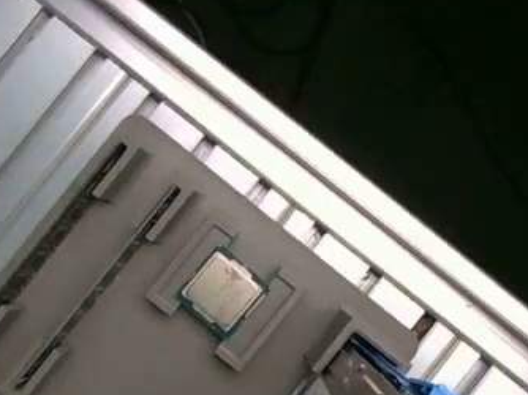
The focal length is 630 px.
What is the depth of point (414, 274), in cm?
35.4
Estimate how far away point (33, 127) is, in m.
0.36
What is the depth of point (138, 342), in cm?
34.6
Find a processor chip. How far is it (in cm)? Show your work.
Pixel: (223, 289)
Edge pixels: (199, 318), (245, 267)
Apparent span = √((245 − 199)² + (318 − 267)²) = 69 px
Actual span ≈ 3.6 cm
Distance from the camera = focal length × actual span ÷ apparent span = 630 × 3.6 ÷ 69 = 32.9 cm
